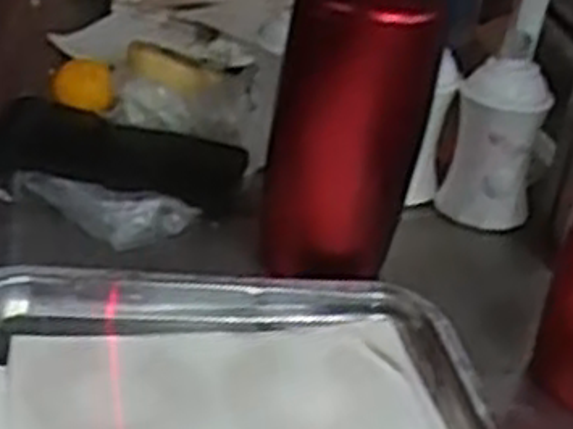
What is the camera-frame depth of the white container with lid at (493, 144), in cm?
72.3
